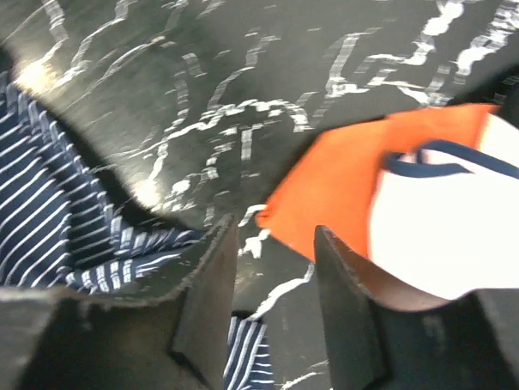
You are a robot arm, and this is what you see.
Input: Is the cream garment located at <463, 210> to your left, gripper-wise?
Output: no
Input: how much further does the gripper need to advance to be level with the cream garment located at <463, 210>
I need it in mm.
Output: 35 millimeters
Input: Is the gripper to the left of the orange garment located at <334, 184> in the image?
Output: yes
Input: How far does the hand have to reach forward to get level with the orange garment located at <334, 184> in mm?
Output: 50 millimeters
